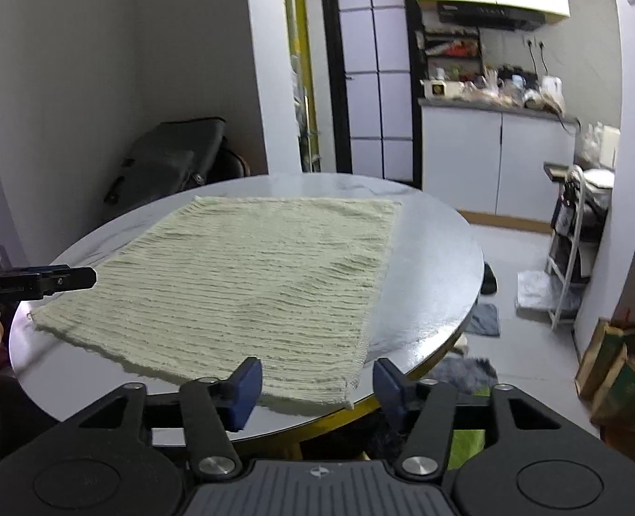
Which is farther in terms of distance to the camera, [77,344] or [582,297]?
[582,297]

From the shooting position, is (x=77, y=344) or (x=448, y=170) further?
(x=448, y=170)

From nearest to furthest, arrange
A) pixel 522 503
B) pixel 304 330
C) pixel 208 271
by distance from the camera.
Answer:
pixel 522 503 < pixel 304 330 < pixel 208 271

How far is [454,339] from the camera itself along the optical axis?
22.3 cm

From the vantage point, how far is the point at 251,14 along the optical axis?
0.824 metres

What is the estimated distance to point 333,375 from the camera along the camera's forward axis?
194 millimetres

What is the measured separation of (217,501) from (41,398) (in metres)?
0.243

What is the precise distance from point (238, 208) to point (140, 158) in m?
0.658

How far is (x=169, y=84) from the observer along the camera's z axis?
1.003m

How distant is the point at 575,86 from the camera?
1.721 m

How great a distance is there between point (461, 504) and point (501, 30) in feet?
8.904

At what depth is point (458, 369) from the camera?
1.062 metres

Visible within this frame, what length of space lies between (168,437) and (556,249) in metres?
1.508

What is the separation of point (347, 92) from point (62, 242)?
90.56 inches

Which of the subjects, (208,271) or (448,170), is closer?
(208,271)

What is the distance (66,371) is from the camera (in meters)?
0.207

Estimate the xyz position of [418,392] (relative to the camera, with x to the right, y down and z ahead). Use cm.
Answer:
(2.9, 3.8, 9.0)

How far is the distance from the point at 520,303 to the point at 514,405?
142.2cm

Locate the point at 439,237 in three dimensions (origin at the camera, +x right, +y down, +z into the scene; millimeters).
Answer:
(131, -24, 356)

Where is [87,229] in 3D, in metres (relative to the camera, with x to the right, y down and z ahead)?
(-0.737, -0.103, 0.927)

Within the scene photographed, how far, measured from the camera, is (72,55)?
0.731 meters

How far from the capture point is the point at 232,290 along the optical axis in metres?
0.290

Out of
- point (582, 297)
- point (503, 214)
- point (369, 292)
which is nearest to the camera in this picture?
point (369, 292)
